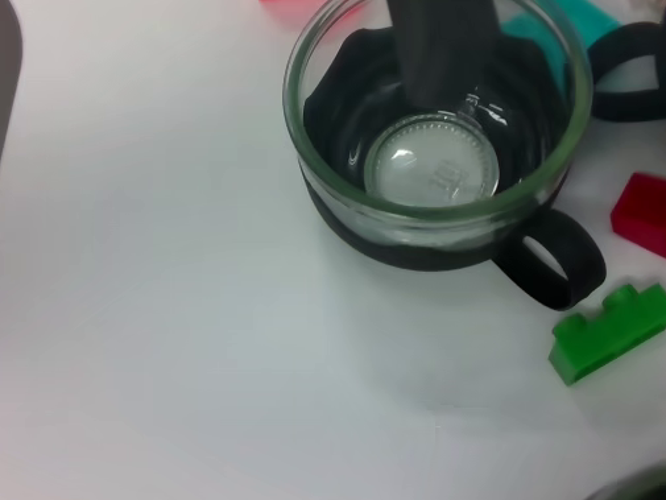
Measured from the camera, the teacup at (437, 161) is 243 mm away.
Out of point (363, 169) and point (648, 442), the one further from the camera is point (363, 169).
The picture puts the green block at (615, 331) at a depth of 207 mm.
